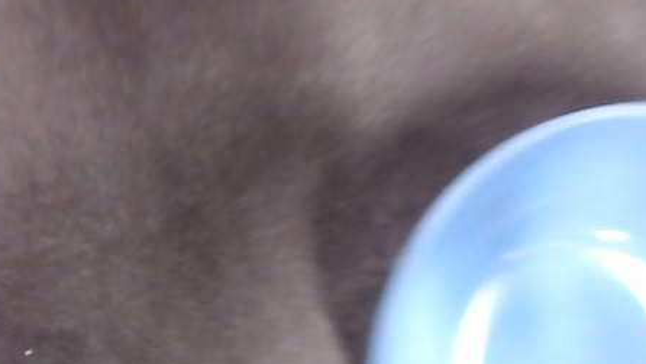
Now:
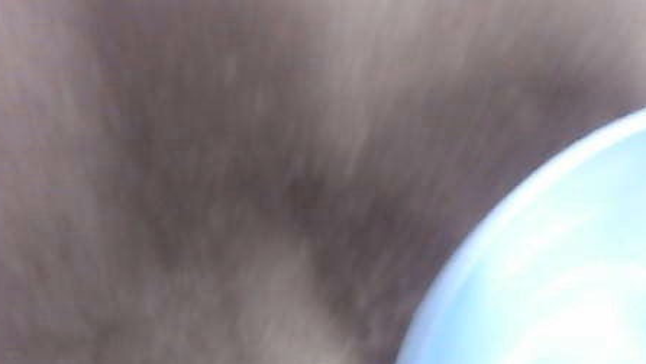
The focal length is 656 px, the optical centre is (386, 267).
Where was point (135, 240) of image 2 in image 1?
[134, 153]
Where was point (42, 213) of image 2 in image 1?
[35, 126]
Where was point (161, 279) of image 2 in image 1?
[163, 194]
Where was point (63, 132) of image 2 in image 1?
[53, 39]
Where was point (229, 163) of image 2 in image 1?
[231, 71]
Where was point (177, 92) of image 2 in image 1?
out of view
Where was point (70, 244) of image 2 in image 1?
[65, 158]
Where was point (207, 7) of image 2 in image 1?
out of view
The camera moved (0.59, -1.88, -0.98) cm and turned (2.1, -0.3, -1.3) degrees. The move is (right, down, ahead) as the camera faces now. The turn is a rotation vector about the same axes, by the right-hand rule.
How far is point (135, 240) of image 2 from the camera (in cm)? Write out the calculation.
Match in image 1: (134, 153)
Lens distortion: small
Corrected for the turn = (134, 153) rotated by (-2.1, 0.3, 1.3) degrees = (142, 172)
Shift in y = 172 - 240 = -68 px
Pixels from centre = 172 - 267 = -95 px
Depth = (focal length × move down - pixels from centre × move ahead) / shift = (656 × (-1.88) - (-95) × (-0.98)) / (-68) = (-1233.28 - 93.1) / (-68) = -1326.38 / (-68) = 19.5 cm
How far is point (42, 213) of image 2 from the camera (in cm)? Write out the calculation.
Match in image 1: (35, 126)
Lens distortion: small
Corrected for the turn = (35, 126) rotated by (-2.1, 0.3, 1.3) degrees = (45, 144)
Shift in y = 144 - 213 = -69 px
Pixels from centre = 144 - 267 = -123 px
Depth = (focal length × move down - pixels from centre × move ahead) / shift = (656 × (-1.88) - (-123) × (-0.98)) / (-69) = (-1233.28 - 120.54) / (-69) = -1353.82 / (-69) = 19.6 cm
